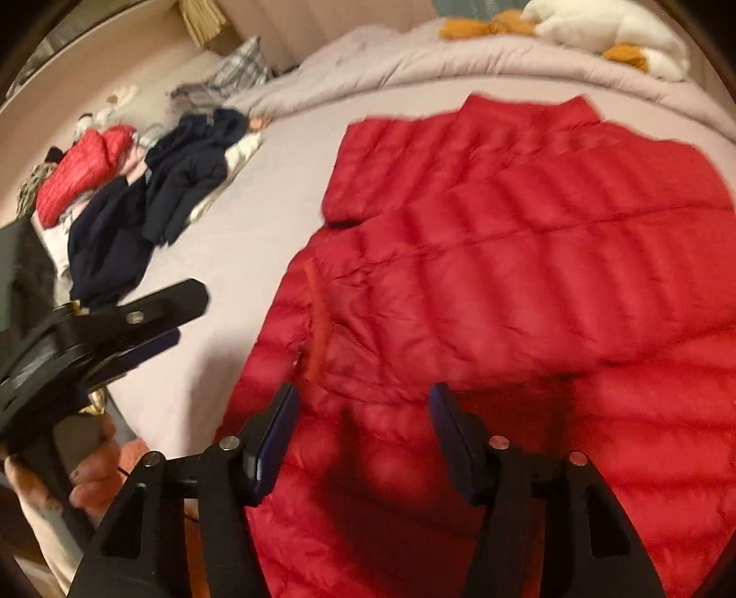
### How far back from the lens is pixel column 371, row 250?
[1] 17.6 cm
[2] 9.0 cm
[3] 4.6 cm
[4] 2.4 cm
[1] 17.6 cm

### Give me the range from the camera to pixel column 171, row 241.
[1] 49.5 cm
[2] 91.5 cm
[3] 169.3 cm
[1] 49.5 cm

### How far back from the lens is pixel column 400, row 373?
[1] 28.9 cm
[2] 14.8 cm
[2] 14.8 cm

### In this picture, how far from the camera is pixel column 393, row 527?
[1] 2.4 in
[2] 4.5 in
[2] 4.5 in

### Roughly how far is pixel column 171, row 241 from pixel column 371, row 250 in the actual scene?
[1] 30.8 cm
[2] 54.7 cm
[2] 54.7 cm

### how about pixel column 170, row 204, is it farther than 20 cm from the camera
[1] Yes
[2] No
[1] Yes

